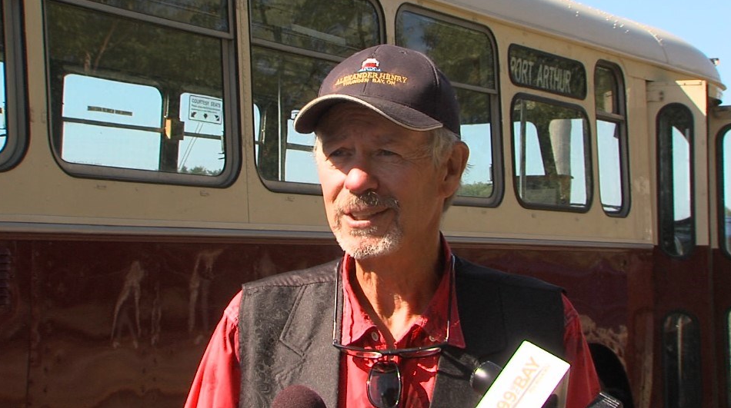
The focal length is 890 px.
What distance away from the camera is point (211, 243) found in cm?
345

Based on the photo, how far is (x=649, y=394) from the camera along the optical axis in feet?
18.8

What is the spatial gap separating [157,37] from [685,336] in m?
4.12

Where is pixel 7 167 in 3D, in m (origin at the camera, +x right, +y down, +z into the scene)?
(-1.18, -0.12, 2.94)

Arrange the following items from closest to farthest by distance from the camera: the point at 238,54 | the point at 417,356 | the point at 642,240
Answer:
1. the point at 417,356
2. the point at 238,54
3. the point at 642,240

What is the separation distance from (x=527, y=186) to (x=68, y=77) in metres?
2.80

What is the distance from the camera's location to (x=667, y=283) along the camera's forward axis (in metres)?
5.90

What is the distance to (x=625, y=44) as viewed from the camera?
584 centimetres

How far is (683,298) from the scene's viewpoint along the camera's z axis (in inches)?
232

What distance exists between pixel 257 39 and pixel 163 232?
3.21ft

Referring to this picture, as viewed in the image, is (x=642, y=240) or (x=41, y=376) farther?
(x=642, y=240)

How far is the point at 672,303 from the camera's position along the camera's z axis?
5.88 m

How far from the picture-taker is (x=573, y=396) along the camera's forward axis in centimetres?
191

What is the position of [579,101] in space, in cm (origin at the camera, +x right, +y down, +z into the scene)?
(132, -63, 548)

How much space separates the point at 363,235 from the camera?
1894 millimetres

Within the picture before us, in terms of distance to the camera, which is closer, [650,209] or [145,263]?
[145,263]

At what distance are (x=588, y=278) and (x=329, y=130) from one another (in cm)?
378

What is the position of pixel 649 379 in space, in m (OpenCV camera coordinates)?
(1.83, 1.14, 5.77)

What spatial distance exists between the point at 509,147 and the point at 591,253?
94cm

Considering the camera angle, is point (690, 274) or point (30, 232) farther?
point (690, 274)

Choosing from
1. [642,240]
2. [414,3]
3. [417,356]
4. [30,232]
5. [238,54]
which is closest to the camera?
[417,356]

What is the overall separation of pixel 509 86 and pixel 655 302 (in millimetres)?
1901

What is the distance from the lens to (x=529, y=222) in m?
5.06
